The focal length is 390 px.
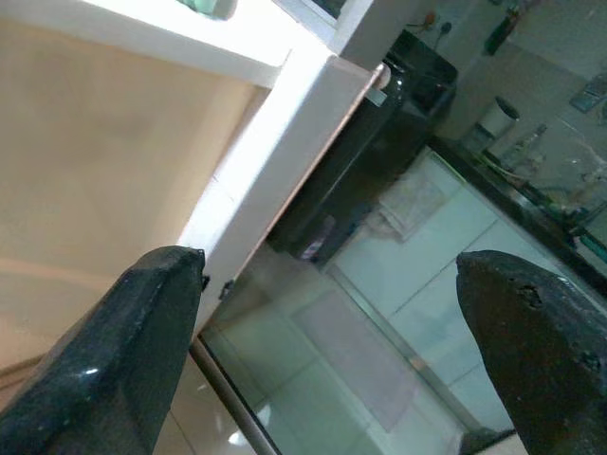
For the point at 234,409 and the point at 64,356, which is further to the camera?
the point at 234,409

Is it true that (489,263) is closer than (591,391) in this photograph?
No

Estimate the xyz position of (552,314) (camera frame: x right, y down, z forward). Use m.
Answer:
(0.043, 0.016, 0.066)

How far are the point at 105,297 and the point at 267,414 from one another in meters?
1.13

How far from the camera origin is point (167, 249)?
0.294 ft

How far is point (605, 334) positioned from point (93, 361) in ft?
0.26

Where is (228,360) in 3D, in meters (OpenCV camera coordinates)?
(-0.218, 0.397, 1.105)

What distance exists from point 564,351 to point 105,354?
0.07 m

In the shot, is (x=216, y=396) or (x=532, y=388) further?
(x=216, y=396)

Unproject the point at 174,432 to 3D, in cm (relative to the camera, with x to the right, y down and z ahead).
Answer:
(-29.0, 47.3, 86.2)

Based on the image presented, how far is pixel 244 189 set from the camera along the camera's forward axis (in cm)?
62.6

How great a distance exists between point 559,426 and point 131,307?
7.7cm

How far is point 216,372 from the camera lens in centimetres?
102.5

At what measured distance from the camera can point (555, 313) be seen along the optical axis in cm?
6.6

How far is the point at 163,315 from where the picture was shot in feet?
0.23

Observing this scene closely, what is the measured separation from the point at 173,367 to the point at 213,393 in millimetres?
1006

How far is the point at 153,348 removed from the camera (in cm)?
6.8

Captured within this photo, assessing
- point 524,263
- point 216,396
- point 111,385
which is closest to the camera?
point 111,385

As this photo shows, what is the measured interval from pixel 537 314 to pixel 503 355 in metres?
0.02

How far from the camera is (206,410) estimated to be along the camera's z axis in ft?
3.07

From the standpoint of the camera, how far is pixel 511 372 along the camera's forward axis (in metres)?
0.08

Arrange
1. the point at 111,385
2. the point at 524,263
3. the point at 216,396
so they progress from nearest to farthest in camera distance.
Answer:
the point at 111,385, the point at 524,263, the point at 216,396

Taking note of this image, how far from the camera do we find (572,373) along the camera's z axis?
63mm
